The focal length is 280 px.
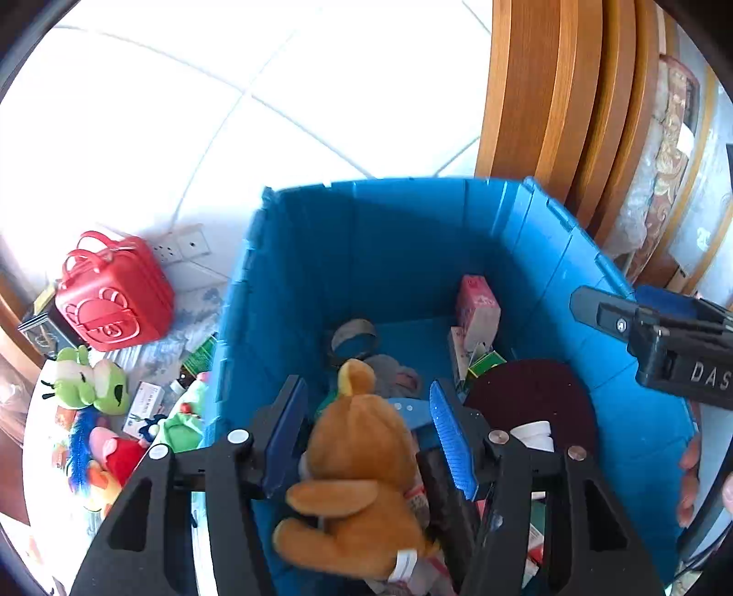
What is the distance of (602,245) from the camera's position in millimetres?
582

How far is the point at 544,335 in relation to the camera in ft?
1.145

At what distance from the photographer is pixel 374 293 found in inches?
19.37

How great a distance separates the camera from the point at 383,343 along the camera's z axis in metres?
0.531

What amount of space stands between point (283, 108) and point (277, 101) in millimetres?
19

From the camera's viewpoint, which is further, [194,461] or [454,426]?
[454,426]

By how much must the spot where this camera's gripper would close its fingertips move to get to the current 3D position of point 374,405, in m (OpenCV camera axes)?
(0.006, 0.038, 0.087)

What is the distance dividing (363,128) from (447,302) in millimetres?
370

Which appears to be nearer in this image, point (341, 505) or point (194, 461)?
point (194, 461)

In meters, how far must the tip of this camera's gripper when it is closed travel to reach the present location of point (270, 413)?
0.052

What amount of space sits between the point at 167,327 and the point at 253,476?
0.622 meters

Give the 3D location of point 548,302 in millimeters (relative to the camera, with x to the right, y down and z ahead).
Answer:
(251, -15, 334)

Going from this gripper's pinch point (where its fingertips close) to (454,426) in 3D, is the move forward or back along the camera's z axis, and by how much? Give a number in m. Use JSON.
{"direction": "back", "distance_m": 0.043}

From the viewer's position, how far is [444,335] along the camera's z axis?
53.8 cm

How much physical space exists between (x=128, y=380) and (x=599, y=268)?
847 mm

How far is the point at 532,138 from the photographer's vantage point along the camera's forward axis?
0.381 m

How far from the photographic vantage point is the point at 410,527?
0.155 meters

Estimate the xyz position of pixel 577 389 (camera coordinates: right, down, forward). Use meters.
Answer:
(0.249, 0.089, 0.258)

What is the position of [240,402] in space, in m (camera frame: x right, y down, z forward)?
(-0.085, 0.060, 0.170)

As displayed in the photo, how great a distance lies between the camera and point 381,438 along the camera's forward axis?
0.197m

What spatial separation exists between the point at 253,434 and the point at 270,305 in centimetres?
19.9

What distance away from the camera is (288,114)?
388 mm

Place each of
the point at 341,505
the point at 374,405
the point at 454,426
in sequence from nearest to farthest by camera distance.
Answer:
the point at 454,426 < the point at 341,505 < the point at 374,405

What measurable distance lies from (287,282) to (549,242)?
1.141ft

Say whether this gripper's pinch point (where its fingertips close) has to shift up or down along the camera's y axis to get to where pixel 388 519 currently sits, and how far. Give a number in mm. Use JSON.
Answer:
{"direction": "down", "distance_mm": 104}

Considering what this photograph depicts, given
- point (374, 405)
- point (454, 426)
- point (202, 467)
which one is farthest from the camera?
point (374, 405)

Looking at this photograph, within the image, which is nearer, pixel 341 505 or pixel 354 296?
pixel 341 505
